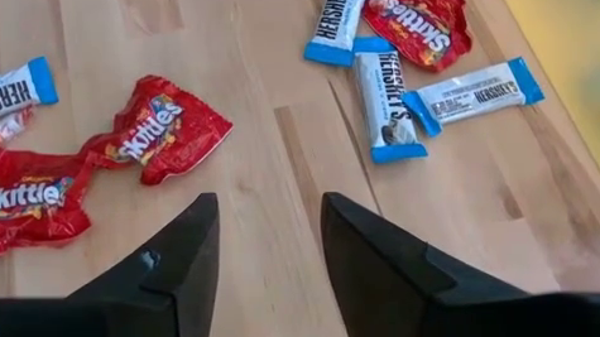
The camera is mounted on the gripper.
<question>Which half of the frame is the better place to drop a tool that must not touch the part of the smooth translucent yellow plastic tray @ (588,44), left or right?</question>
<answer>left</answer>
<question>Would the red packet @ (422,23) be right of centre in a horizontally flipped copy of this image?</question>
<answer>no</answer>
